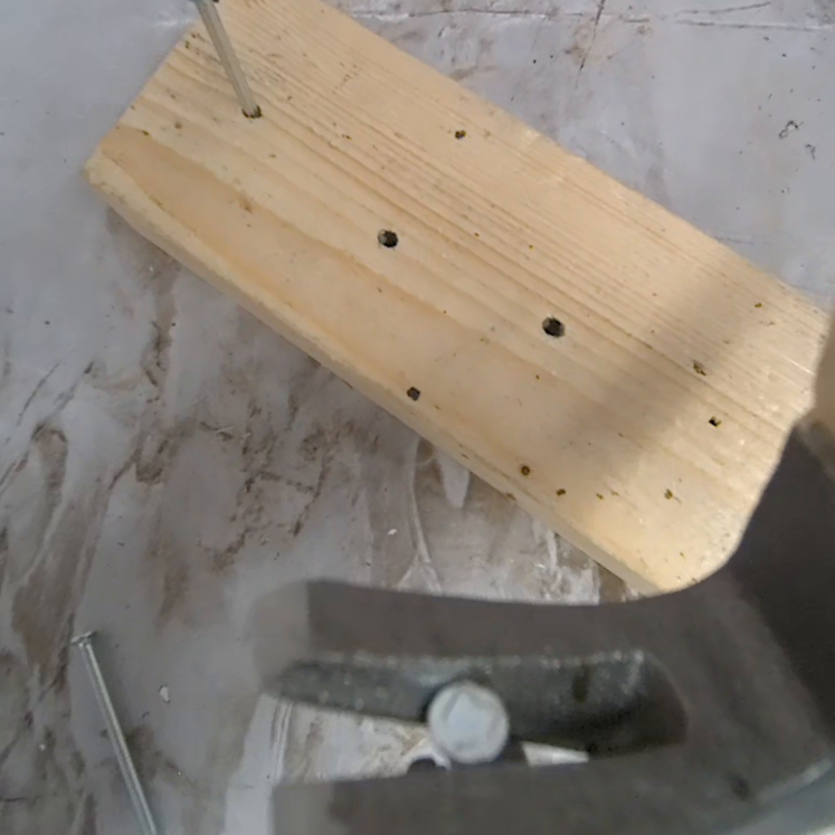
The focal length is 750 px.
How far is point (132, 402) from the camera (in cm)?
22.9
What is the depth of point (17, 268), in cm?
24.0
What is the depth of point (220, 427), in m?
0.226
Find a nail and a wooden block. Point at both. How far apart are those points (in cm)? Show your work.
Nail: at (466, 722), depth ≈ 7.3 cm
Wooden block: at (457, 300), depth ≈ 19.1 cm
Offset across the image ≈ 4.9 cm
Depth offset = 19.1 - 7.3 = 11.8 cm
Total distance = √(offset across the image² + depth offset²) = √(4.9² + 11.8²) = 12.8 cm
